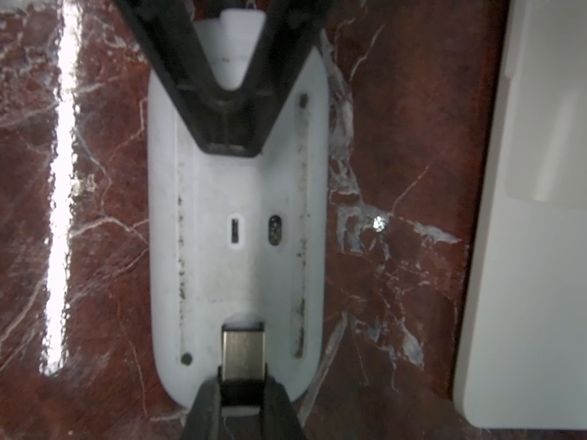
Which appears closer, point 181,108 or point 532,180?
point 181,108

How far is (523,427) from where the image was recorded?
15.0cm

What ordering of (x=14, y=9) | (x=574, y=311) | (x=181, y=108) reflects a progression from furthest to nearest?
1. (x=574, y=311)
2. (x=14, y=9)
3. (x=181, y=108)

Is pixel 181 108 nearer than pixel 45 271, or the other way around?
pixel 181 108

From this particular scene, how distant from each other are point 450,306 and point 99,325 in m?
0.136

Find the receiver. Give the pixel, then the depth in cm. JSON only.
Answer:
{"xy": [243, 355], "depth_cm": 9.1}

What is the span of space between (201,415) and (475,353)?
0.109 metres

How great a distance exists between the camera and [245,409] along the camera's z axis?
0.305 ft

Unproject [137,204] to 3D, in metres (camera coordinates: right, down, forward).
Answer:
(-0.054, -0.005, 0.105)

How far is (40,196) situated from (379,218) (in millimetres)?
121

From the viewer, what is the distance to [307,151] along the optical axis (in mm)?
95

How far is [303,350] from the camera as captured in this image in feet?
0.328

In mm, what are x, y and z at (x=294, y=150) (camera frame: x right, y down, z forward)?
(-1, -18, 93)

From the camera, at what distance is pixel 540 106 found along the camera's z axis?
142 millimetres

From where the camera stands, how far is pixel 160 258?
0.288 ft

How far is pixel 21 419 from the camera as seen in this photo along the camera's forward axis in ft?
0.320

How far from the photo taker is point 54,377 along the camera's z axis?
0.100 m

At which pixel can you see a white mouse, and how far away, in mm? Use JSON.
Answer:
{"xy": [236, 239], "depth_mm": 91}
